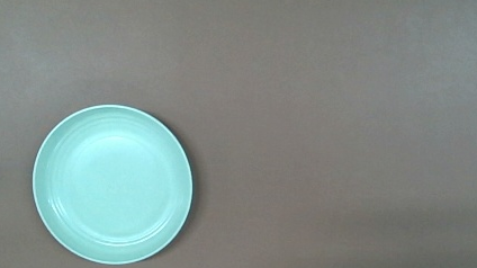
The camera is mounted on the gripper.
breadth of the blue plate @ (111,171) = 8 inches
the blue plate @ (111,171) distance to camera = 22 inches
